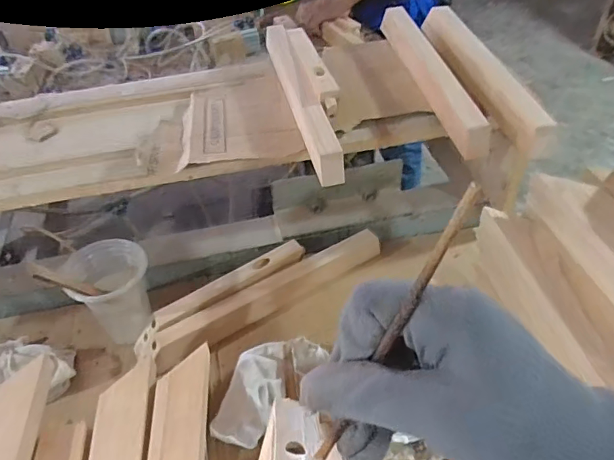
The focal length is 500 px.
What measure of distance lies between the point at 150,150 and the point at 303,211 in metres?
0.32

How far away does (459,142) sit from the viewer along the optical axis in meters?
0.66

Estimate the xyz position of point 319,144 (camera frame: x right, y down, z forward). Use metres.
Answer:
(0.015, -0.107, 0.622)

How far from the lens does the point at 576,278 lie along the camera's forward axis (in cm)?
54.2

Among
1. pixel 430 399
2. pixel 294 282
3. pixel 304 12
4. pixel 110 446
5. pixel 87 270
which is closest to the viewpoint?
pixel 430 399

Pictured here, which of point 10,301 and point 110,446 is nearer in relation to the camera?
point 110,446

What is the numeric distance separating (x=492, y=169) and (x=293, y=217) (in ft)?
1.25

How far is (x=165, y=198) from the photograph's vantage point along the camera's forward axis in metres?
2.36

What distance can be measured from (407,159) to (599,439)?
5.228 ft

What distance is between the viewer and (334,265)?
875 mm

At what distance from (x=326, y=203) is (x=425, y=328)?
755mm

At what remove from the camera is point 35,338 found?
2.694ft

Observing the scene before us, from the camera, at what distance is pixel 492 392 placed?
17.7cm

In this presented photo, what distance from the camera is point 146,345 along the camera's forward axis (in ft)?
2.48

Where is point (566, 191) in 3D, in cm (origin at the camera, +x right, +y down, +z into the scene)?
(29.9, -4.4, 56.9)

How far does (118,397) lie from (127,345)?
0.758 feet

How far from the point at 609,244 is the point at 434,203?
0.46 meters

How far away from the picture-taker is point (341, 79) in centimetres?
85.8

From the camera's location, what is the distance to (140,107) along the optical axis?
87.9cm

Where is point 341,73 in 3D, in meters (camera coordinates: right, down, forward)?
(0.061, -0.275, 0.873)

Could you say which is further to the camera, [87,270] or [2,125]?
[2,125]

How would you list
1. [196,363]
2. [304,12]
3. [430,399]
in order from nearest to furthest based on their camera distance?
[430,399]
[196,363]
[304,12]

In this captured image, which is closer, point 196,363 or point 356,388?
point 356,388
